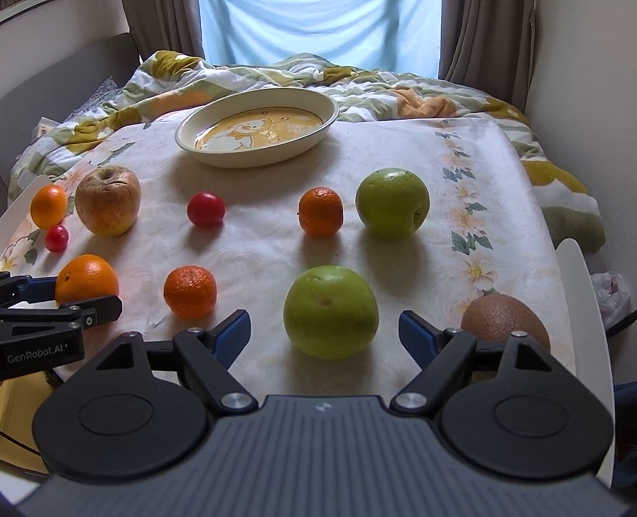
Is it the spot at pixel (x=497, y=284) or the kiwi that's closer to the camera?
The kiwi, it seems.
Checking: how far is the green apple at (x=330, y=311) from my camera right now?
Depth: 13.4 centimeters.
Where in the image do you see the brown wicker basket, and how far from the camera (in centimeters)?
I can't answer that: there isn't a brown wicker basket in the photo.
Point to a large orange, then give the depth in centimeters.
(x=86, y=278), 15.3 centimeters
